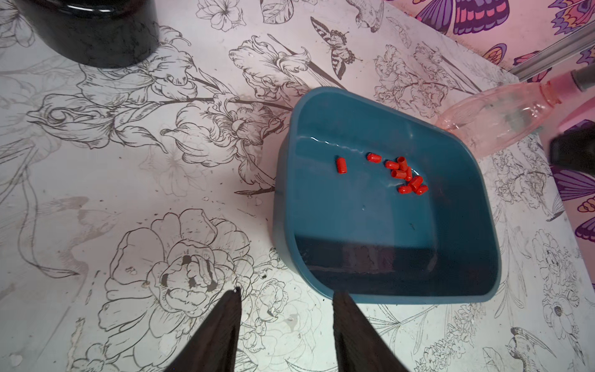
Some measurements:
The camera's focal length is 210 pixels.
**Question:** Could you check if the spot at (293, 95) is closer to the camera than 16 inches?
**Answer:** Yep

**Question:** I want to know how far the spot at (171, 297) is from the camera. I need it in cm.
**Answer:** That's 15.8 centimeters.

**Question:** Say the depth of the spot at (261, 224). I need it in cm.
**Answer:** Its depth is about 20.1 centimeters.

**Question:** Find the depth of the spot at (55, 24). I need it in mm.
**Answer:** Roughly 138 millimeters from the viewpoint.

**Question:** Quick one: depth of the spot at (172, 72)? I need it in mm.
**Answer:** Estimated at 202 millimeters.

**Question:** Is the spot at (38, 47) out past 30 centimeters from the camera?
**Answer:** Nope

